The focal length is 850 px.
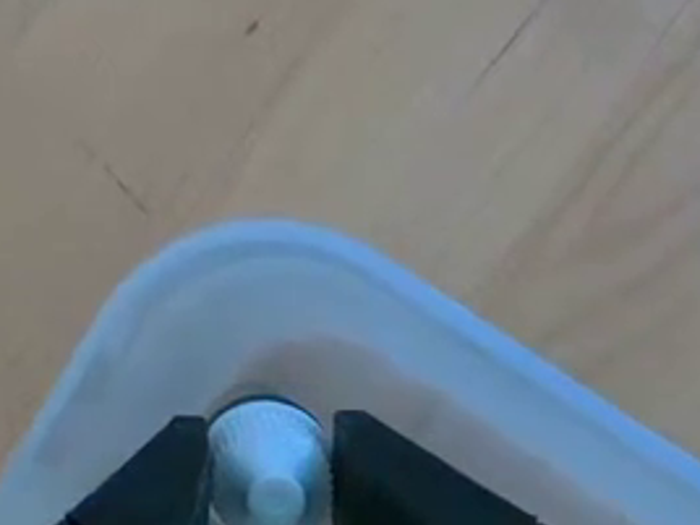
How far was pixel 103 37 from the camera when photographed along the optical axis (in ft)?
0.50

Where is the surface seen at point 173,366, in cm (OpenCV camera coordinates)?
(-3.1, 1.8, 14.6)

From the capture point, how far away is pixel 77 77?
0.497 feet

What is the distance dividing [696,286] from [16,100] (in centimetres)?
12.1

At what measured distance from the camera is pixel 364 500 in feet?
0.29

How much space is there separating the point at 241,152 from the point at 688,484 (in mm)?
90

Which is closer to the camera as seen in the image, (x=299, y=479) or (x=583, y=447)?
(x=299, y=479)

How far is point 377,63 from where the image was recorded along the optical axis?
0.498ft

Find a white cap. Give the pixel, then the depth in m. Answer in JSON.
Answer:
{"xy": [267, 474], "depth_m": 0.098}

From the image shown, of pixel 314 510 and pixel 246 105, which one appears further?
pixel 246 105

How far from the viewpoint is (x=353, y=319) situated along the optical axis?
0.15 metres

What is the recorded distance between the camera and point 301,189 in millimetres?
150

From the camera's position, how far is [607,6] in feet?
0.50

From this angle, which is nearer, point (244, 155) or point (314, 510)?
point (314, 510)

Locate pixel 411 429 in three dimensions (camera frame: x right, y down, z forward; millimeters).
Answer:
(9, 28, 146)

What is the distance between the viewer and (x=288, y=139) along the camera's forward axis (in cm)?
15.1

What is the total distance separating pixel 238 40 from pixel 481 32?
1.62 inches

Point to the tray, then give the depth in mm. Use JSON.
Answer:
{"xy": [244, 262], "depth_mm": 148}
